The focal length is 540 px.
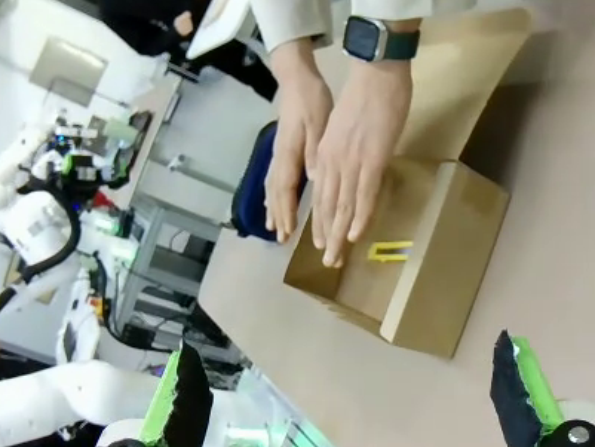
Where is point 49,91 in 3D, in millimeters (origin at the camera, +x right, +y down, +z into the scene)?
(-2752, -1410, 5410)

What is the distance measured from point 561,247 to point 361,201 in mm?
193

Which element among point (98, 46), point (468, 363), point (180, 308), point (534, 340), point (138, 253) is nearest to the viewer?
point (534, 340)

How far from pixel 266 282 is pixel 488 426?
523 millimetres

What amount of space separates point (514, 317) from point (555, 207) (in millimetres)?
111

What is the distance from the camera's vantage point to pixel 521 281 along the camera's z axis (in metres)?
0.482

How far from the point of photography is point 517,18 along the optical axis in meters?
0.514

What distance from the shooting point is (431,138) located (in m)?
0.547

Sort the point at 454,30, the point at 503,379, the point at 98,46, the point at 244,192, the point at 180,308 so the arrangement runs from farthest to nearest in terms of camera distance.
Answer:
the point at 98,46 > the point at 180,308 > the point at 244,192 > the point at 454,30 > the point at 503,379

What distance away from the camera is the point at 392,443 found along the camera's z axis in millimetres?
554

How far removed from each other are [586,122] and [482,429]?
0.310 meters

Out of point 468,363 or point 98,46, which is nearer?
point 468,363

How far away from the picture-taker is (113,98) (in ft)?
18.810

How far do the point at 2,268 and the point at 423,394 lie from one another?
581.3 centimetres

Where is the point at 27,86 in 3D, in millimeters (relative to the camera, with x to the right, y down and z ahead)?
(-2983, -1444, 5288)

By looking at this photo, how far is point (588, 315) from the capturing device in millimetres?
407

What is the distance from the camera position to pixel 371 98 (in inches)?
18.48

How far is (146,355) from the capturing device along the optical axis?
103.81 inches

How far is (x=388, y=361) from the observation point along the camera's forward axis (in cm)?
60.5

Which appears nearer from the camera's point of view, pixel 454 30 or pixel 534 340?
pixel 534 340

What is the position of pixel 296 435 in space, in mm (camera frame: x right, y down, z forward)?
(-7, 384, 928)

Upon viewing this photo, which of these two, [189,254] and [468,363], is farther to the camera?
[189,254]

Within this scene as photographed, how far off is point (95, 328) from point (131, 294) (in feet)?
0.829
